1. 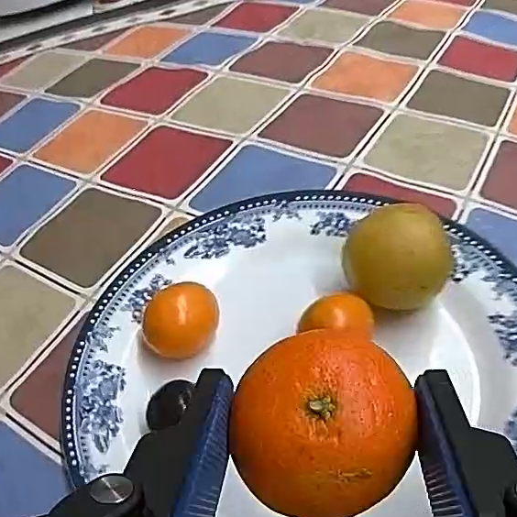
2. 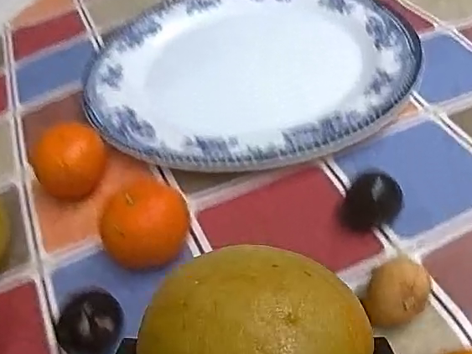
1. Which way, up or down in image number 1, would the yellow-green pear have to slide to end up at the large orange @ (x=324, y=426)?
down
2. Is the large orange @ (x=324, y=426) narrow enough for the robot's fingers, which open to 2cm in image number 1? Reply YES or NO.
NO
